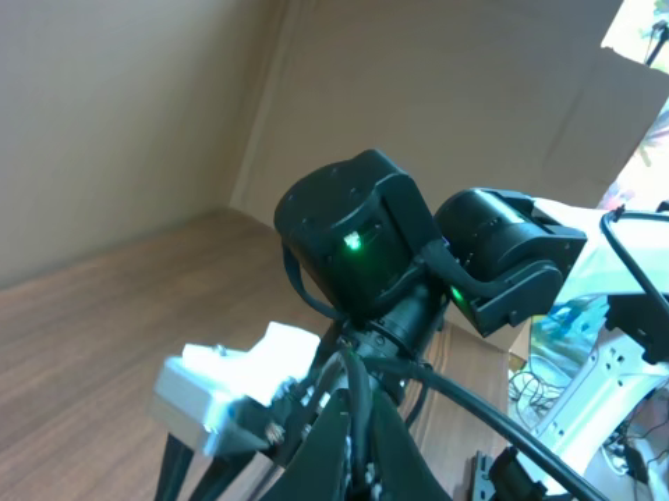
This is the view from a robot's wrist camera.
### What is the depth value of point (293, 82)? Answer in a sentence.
That's 1039 millimeters.

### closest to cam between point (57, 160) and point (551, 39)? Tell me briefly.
Point (57, 160), by the look of it.

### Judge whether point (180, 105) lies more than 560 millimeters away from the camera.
yes

